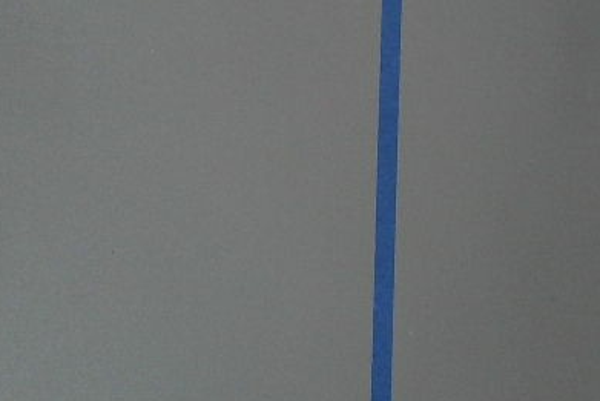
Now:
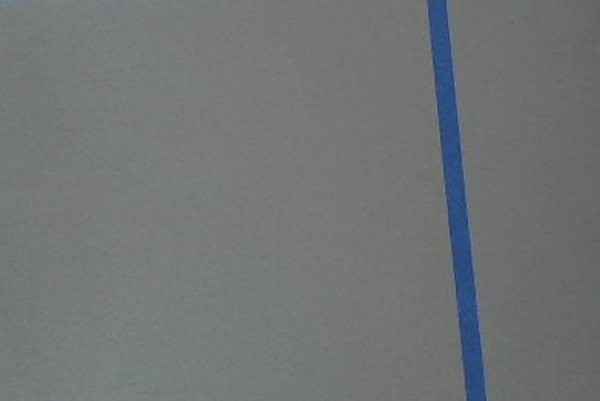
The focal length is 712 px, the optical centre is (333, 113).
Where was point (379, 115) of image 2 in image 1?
[318, 96]
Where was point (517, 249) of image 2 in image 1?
[442, 251]
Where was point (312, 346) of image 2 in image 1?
[218, 328]
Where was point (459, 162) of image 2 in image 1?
[394, 154]
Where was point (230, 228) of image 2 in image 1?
[147, 195]
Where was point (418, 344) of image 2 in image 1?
[328, 338]
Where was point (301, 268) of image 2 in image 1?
[217, 245]
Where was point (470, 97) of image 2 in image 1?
[414, 89]
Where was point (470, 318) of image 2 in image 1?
[385, 316]
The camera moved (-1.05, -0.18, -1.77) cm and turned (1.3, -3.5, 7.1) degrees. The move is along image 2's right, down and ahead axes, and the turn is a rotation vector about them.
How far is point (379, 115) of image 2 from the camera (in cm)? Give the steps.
Same point in image 1: (318, 96)
Lens distortion: small
Without the rotation = (318, 96) rotated by (-1.3, 3.5, -7.1) degrees = (360, 111)
Disparity in x = 360 − 379 = -19 px
Pixels from centre = 360 − 333 = 27 px
Depth = (focal length × move right − pixels from centre × move ahead) / disparity = (712 × (-1.05) − 27 × (-1.77)) / (-19) = (-747.6 − (-47.79)) / (-19) = -699.81 / (-19) = 36.8 cm
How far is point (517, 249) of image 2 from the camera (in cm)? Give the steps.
Same point in image 1: (442, 251)
Lens distortion: small
Without the rotation = (442, 251) rotated by (-1.3, 3.5, -7.1) degrees = (505, 252)
Disparity in x = 505 − 517 = -12 px
Pixels from centre = 505 − 333 = 172 px
Depth = (focal length × move right − pixels from centre × move ahead) / disparity = (712 × (-1.05) − 172 × (-1.77)) / (-12) = (-747.6 − (-304.44)) / (-12) = -443.16 / (-12) = 36.9 cm
